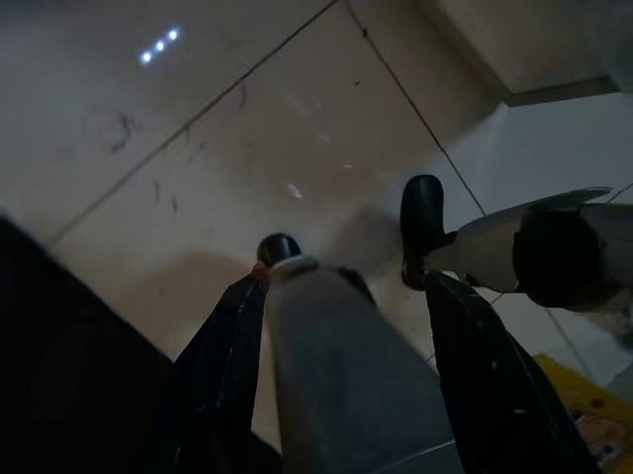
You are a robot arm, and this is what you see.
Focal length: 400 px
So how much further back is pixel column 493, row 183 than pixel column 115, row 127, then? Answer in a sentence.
The difference in camera distance, pixel column 493, row 183 minus pixel column 115, row 127, is 10.0cm.

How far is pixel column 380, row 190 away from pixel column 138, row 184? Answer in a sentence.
Measured in 3D, the distance from pixel column 380, row 190 to pixel column 138, row 184 is 35.5cm.

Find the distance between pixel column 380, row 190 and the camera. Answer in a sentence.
The distance from the camera to pixel column 380, row 190 is 62.6cm.

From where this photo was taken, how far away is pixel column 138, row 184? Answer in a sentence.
The range from the camera to pixel column 138, row 184 is 57.1cm.

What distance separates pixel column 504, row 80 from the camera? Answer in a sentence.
From the viewpoint of this photo, pixel column 504, row 80 is 53.6cm away.

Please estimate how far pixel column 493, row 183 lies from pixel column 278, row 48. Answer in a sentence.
A string stretched from pixel column 493, row 183 to pixel column 278, row 48 would measure 39.2cm.

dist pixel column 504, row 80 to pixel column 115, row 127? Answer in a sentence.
Between pixel column 504, row 80 and pixel column 115, row 127, the distance is 53.2cm.

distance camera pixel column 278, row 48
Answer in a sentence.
Along the camera's viewing axis, pixel column 278, row 48 is 56.6cm out.

